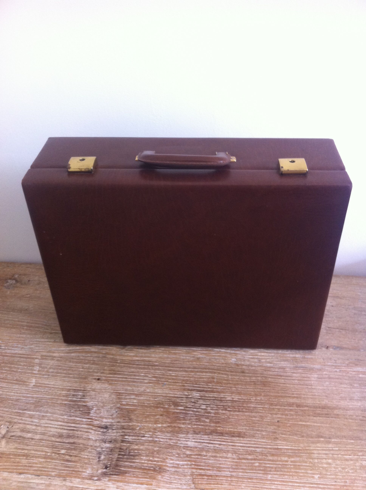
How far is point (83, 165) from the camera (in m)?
0.71
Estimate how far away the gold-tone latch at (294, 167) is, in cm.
69.6
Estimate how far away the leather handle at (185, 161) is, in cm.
70.5
